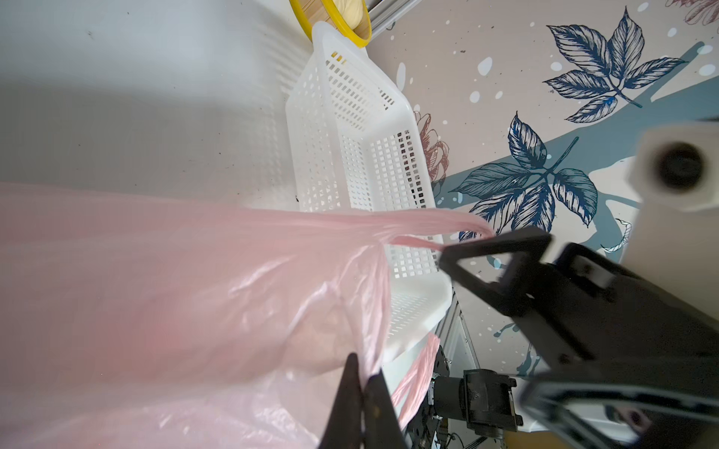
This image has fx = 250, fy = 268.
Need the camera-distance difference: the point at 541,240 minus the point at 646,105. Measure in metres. -0.304
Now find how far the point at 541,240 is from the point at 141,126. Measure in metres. 0.317
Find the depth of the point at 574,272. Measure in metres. 0.166
